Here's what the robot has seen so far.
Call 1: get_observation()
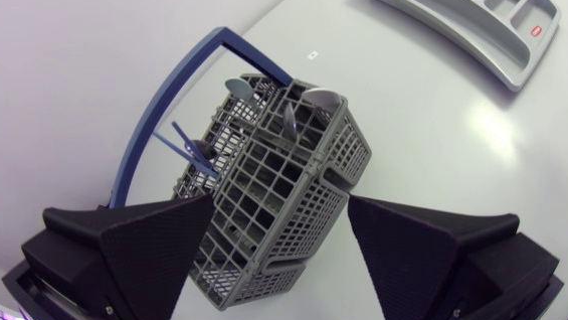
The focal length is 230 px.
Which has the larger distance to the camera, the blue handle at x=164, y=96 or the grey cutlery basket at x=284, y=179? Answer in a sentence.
It would be the grey cutlery basket.
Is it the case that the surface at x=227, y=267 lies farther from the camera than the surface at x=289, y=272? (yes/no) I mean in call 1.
No.
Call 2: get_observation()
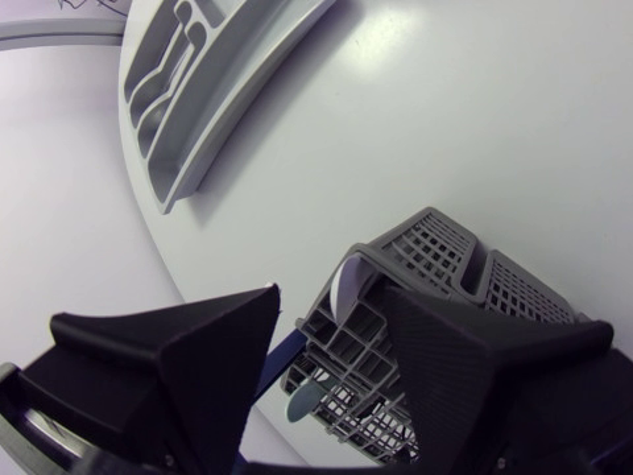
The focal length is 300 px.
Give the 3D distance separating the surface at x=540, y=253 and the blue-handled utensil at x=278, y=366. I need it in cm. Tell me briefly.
Somewhere around 19.8 centimetres.
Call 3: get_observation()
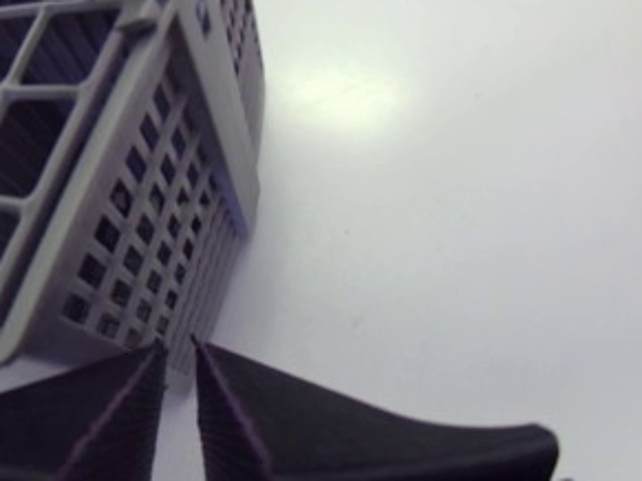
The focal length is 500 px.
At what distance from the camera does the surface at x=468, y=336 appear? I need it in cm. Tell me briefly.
Estimated at 17.4 centimetres.
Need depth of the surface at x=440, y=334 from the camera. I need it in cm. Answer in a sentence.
Its depth is about 17.5 centimetres.
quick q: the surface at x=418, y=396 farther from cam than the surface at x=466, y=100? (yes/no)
No.
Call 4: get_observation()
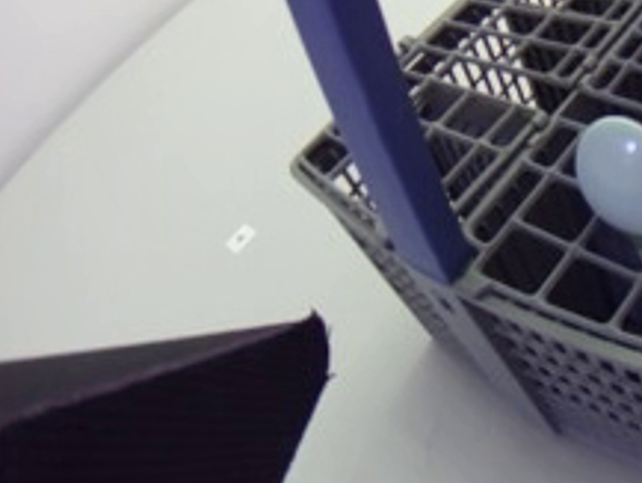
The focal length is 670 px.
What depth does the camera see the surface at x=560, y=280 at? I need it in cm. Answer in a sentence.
I'd say 14.9 centimetres.
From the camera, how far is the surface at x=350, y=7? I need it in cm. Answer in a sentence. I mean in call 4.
I'd estimate 11.5 centimetres.
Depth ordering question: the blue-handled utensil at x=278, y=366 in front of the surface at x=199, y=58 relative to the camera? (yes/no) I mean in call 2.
Yes.
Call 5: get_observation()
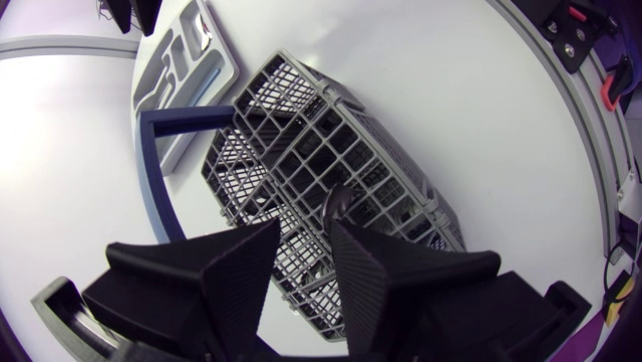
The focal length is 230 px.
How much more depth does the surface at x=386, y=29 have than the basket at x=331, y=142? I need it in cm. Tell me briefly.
7.8 centimetres behind.
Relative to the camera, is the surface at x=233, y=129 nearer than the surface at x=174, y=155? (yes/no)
Yes.
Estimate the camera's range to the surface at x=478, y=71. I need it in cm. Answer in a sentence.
The camera is 18.0 centimetres from the surface at x=478, y=71.
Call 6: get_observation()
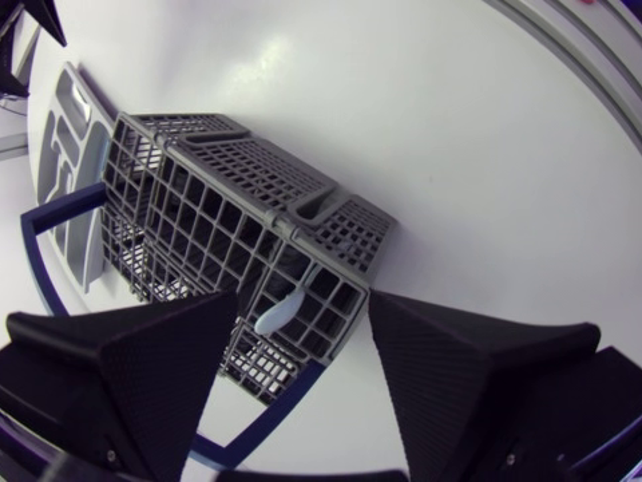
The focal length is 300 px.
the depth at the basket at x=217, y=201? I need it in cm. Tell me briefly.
Roughly 17.5 centimetres.
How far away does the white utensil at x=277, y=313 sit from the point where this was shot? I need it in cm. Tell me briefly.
Somewhere near 14.9 centimetres.
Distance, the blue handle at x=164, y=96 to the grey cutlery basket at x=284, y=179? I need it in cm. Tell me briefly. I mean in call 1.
Close to 10.9 centimetres.
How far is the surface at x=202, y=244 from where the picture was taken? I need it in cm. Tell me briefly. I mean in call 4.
42.7 centimetres or so.
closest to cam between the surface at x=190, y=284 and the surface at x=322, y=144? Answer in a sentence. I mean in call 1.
The nearer one is the surface at x=322, y=144.
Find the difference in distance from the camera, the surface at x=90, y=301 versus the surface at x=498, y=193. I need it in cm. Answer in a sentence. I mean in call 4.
The surface at x=90, y=301 is 28.7 centimetres farther back.
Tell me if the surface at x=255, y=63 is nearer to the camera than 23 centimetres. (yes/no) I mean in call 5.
No.
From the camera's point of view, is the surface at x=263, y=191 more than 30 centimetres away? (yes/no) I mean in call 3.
No.
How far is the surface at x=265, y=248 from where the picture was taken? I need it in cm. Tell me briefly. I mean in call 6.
17.0 centimetres or so.
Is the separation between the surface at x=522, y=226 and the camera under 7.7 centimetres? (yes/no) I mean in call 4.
No.
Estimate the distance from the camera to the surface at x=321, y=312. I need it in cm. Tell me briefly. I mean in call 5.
17.0 centimetres.
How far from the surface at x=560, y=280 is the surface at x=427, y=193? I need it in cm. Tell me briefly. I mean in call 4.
approx 3.8 centimetres
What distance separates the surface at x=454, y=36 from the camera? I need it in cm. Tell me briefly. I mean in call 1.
About 20.9 centimetres.
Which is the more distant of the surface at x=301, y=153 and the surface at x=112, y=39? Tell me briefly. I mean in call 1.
The surface at x=112, y=39, by depth.
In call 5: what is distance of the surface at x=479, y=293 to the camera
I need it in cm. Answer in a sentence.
The surface at x=479, y=293 sits about 3.6 centimetres away.
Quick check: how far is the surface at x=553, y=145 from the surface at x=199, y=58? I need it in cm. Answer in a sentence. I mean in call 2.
It comes to 35.2 centimetres.
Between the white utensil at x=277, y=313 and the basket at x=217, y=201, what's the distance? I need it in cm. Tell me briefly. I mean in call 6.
About 7.7 centimetres.
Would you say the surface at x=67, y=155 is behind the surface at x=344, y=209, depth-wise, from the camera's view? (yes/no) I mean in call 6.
Yes.
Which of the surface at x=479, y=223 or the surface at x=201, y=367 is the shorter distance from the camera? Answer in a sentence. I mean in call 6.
The surface at x=201, y=367 is the nearer one.
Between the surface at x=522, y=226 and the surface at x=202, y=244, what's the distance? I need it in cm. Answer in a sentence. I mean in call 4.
It's about 29.7 centimetres.
